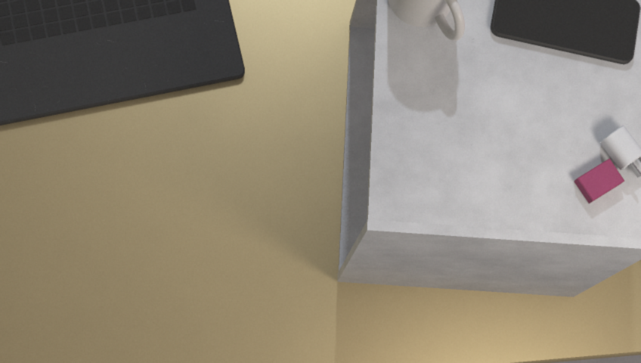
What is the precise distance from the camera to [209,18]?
1560mm

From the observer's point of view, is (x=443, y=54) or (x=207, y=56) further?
(x=207, y=56)

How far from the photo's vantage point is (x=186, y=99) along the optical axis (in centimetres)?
154.4

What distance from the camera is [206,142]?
1532 mm

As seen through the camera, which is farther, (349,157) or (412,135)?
(349,157)

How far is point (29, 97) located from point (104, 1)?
15.5 cm

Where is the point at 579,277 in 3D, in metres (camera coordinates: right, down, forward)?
(0.294, 0.109, 1.400)

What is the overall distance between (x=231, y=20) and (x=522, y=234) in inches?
20.73

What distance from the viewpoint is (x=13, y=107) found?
4.954 feet

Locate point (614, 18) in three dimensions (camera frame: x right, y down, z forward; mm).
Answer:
(306, -169, 1285)

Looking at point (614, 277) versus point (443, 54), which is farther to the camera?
point (614, 277)

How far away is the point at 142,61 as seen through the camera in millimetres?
1539

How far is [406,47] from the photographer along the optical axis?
1266 millimetres

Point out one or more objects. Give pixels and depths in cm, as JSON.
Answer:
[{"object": "mug", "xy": [431, 14], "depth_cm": 124.1}]

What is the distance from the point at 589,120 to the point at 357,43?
0.399 m

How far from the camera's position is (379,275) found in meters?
1.449

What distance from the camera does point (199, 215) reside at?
1.508 m

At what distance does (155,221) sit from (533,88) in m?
0.502
